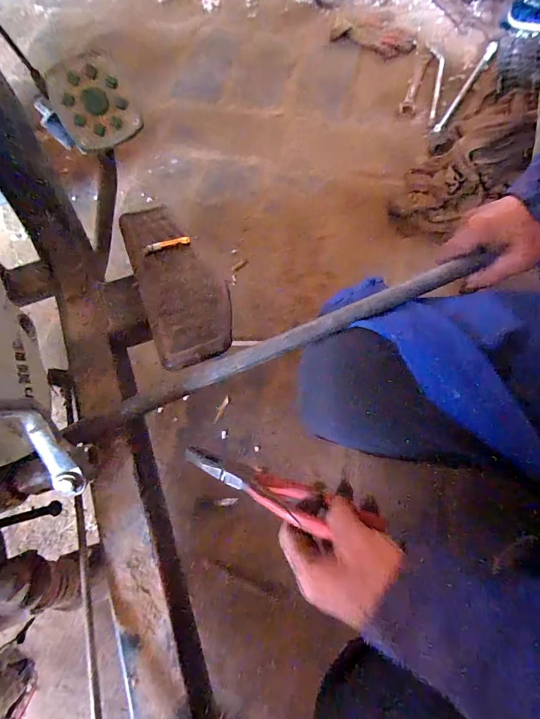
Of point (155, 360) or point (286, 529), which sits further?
point (155, 360)

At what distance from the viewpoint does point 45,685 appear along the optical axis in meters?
0.508

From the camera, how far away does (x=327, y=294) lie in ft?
2.363

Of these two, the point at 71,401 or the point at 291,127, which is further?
the point at 291,127

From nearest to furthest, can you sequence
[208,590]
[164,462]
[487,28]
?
[208,590] < [164,462] < [487,28]

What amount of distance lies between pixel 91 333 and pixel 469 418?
1.291ft

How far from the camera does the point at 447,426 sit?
12.24 inches

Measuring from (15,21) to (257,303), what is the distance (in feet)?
3.017

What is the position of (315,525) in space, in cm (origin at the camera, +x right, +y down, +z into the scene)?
(3.7, 13.4, 29.7)

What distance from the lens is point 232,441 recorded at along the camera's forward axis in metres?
0.612

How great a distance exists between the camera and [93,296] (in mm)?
434

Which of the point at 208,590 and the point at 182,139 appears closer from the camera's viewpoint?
the point at 208,590

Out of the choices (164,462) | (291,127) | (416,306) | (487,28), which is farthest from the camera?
(487,28)

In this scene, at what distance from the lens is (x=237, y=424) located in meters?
0.617

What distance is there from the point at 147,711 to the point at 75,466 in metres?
0.197

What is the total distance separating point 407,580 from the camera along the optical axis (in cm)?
25.4

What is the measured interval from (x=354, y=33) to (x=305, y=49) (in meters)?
0.164

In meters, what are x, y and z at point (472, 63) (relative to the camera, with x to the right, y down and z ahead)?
(0.569, -0.832, 1.030)

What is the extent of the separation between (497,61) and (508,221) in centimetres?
99.4

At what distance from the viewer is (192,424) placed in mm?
615

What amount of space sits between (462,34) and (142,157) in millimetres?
999

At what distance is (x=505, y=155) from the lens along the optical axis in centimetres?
70.5

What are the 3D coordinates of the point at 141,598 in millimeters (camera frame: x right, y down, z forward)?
(-109, 204, 312)
